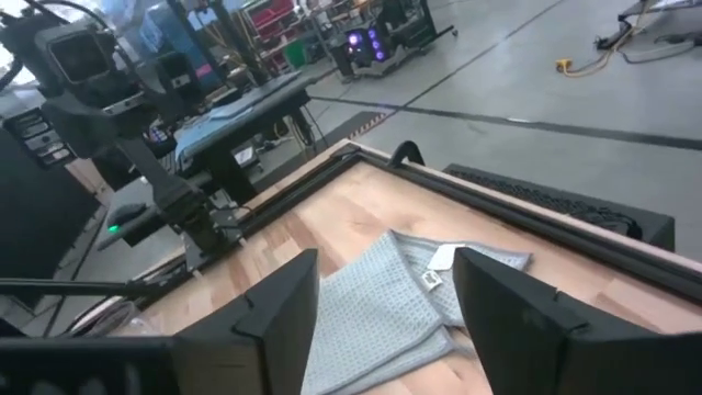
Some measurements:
(1) To center the cloth @ <386, 318> on the gripper's axis, what sideways and vertical motion is required? Measure in metres. Return JSON. Count left and up as positive.
Solution: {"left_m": -0.029, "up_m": -0.214}
(2) How far is the cloth @ <386, 318> in front of your fingers, counting only the direction they point? Measure in metres. Return JSON.
Solution: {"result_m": 0.237}
